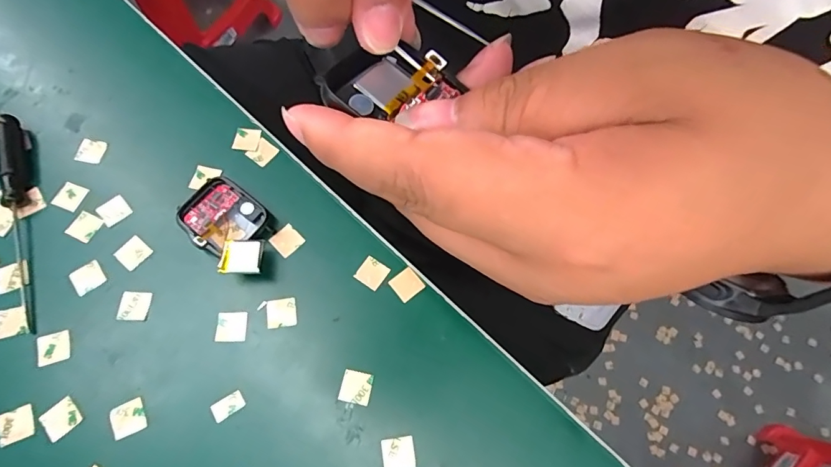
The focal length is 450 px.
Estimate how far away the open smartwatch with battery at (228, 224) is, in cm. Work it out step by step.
Edge pixels: (189, 197), (260, 271)
Real size ≈ 5.7 cm
Size in the image = √((260 − 189)² + (271 − 197)²) = 103 px
Depth = focal length × real size / size in the image = 450 × 5.7 / 103 = 24.9 cm
